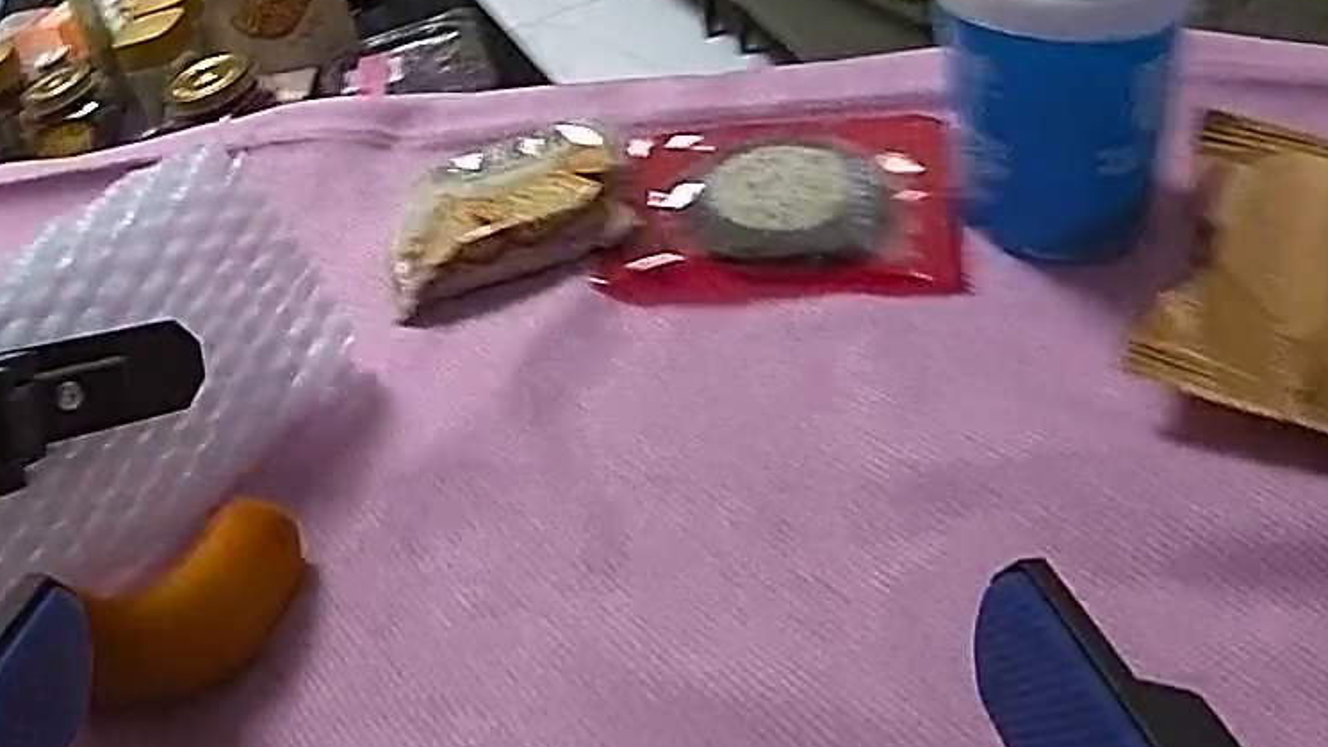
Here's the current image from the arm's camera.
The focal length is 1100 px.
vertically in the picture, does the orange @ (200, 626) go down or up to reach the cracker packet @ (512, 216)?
up
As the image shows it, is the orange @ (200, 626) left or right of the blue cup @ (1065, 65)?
left
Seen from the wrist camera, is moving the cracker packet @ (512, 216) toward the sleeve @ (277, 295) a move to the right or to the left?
left
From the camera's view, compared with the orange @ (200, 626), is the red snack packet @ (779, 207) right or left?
right
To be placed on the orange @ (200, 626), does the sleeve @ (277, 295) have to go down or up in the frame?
down
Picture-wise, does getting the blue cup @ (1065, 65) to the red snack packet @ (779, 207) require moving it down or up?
down
